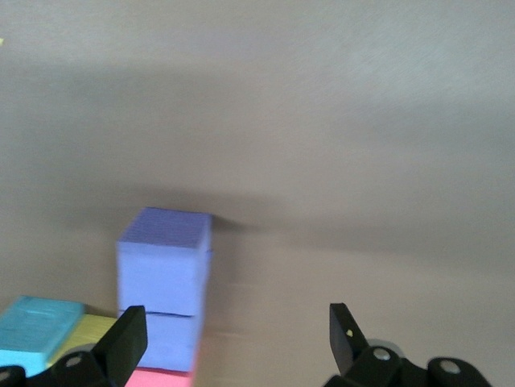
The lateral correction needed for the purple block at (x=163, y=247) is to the left.
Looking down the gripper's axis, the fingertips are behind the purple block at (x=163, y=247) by 6 cm.
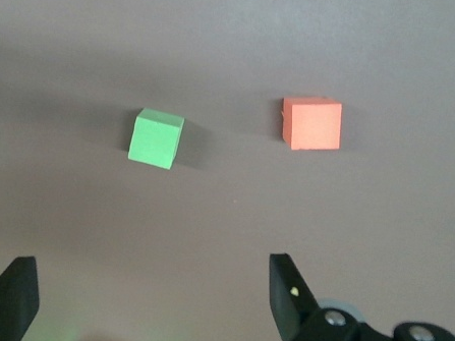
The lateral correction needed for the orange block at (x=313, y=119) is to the right.
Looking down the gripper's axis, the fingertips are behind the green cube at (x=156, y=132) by 36 cm.
